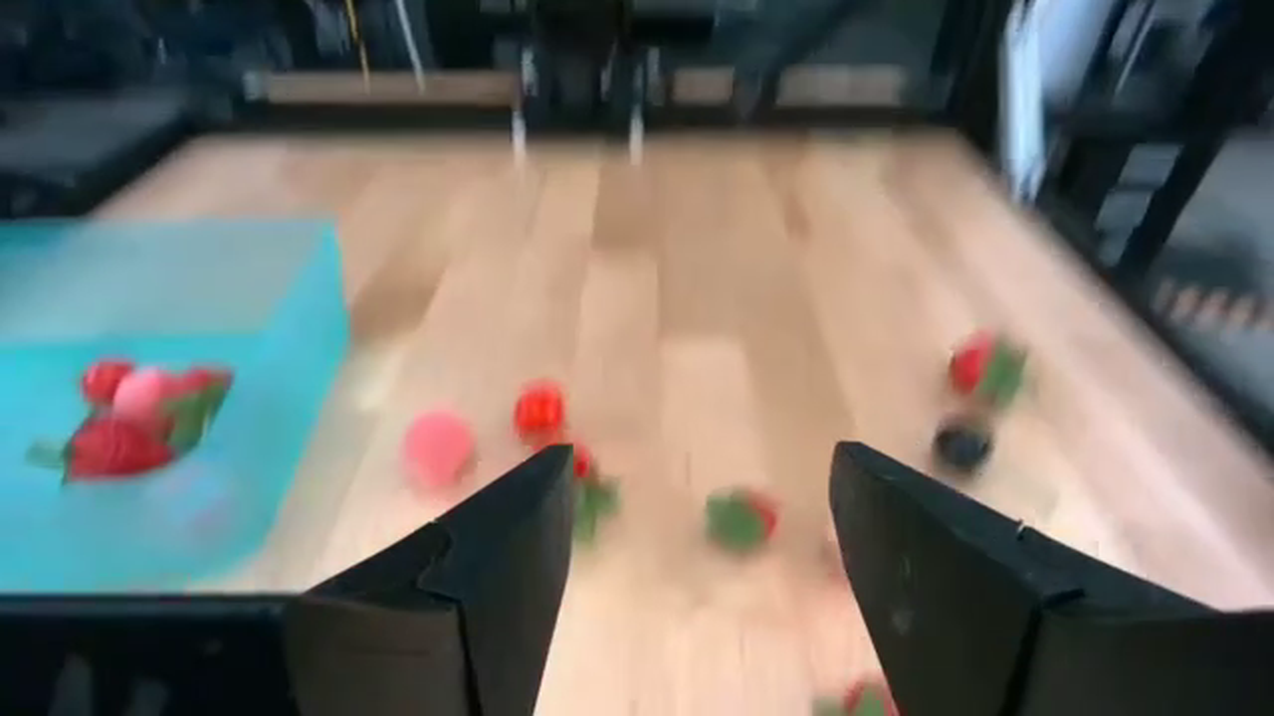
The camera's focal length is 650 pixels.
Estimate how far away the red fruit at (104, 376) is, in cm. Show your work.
Physical size ~ 2.3 cm
Edge pixels: (88, 401), (116, 360)
Size in the image = sqrt((116 - 88)**2 + (401 - 360)**2) = 50 px
Distance from the camera = focal length * physical size / size in the image = 650 * 2.3 / 50 = 29.9 cm
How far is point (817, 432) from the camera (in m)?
0.314
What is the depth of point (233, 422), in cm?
24.3
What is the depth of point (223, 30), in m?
2.531
